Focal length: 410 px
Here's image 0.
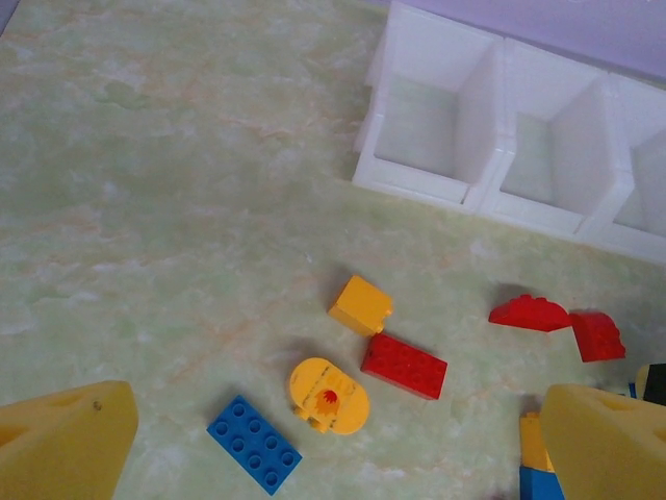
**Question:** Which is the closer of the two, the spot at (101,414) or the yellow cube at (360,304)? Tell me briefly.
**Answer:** The spot at (101,414).

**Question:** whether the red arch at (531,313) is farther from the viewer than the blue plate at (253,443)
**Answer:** yes

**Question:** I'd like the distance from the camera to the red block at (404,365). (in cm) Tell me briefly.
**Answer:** Looks like 32.9 centimetres.

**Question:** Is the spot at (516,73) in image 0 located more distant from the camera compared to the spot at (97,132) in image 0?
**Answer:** yes

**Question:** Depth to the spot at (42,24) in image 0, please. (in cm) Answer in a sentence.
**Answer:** I'd say 38.8 centimetres.

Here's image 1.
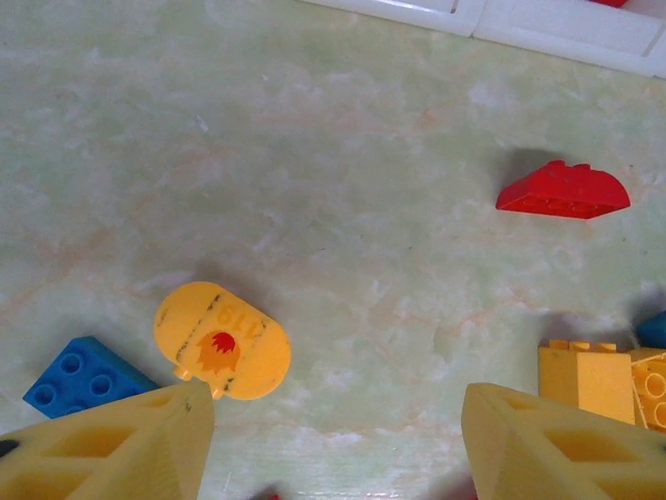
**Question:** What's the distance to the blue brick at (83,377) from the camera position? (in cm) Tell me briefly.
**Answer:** Depth: 18.2 centimetres.

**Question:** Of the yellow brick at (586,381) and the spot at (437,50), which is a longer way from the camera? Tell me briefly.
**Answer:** Probably the spot at (437,50).

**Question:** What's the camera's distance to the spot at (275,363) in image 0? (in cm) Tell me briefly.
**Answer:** 32.6 centimetres or so.

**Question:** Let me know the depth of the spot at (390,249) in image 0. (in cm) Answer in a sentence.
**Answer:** Its depth is about 38.6 centimetres.

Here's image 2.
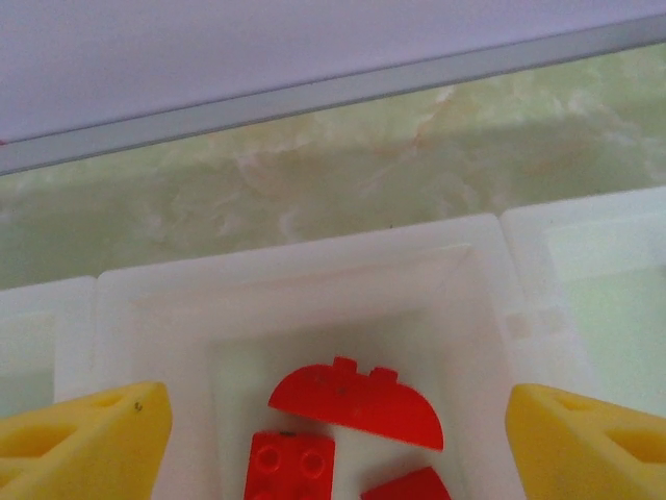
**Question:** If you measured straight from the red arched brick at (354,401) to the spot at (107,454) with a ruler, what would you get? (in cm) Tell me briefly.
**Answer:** Somewhere around 9.0 centimetres.

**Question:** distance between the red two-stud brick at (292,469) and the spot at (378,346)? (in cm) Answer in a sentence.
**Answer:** It comes to 6.2 centimetres.

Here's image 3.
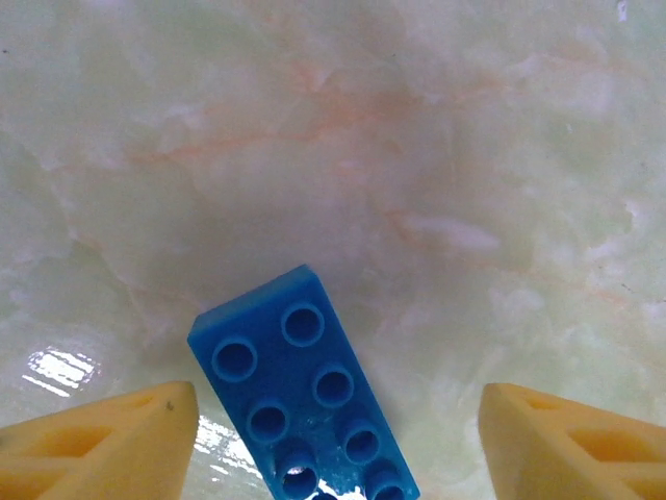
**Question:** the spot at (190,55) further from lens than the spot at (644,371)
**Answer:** no

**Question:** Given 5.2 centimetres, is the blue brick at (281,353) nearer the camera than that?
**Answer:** no

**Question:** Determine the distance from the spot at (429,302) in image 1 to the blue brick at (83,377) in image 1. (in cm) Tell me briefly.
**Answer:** Best guess: 17.6 centimetres.

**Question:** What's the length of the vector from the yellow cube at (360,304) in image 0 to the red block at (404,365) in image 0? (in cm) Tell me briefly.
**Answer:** About 6.0 centimetres.

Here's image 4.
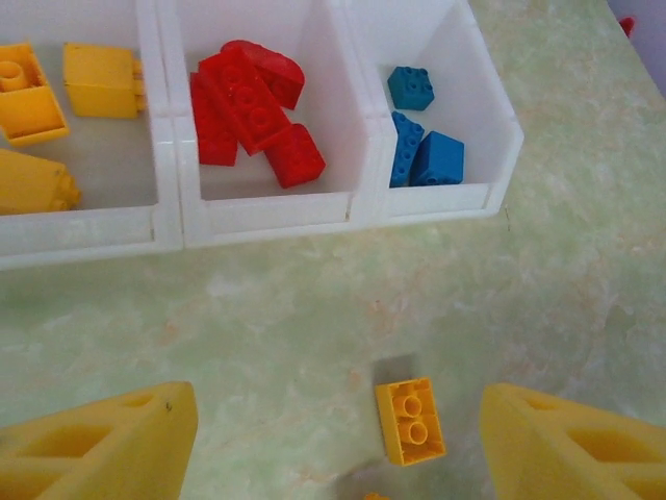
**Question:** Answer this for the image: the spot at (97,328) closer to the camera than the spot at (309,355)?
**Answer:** yes

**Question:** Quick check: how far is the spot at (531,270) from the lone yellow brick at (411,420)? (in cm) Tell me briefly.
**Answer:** Roughly 18.6 centimetres in a straight line.

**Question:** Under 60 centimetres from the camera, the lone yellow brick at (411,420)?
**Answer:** yes

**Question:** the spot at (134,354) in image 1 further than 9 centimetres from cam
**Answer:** yes

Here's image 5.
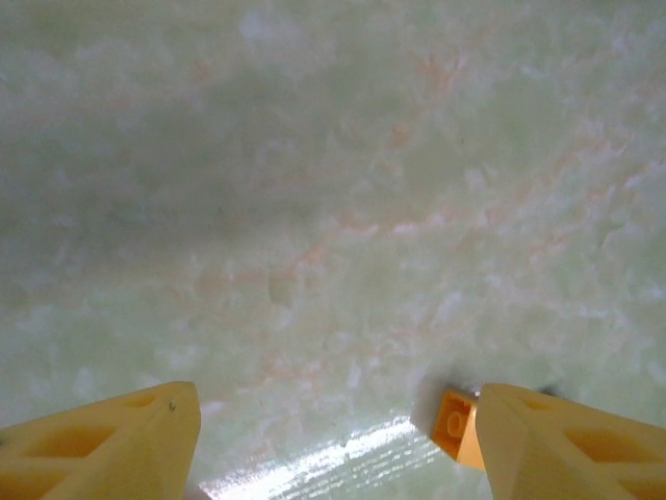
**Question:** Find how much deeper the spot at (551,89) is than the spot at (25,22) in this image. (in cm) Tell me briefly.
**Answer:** 6.5 centimetres behind.

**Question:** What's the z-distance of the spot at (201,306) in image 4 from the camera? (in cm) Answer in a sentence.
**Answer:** I'd estimate 25.9 centimetres.

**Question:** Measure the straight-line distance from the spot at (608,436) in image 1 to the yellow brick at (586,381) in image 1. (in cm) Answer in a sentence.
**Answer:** That's roughly 16.6 centimetres.

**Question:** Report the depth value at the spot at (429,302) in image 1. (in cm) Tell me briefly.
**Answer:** 23.2 centimetres or so.

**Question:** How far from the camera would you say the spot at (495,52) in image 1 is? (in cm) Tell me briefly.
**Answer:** Close to 26.4 centimetres.

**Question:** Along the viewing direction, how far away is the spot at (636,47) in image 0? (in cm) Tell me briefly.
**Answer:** Somewhere near 56.7 centimetres.

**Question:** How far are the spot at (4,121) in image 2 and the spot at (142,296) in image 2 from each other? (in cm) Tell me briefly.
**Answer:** Straight line: 20.2 centimetres.

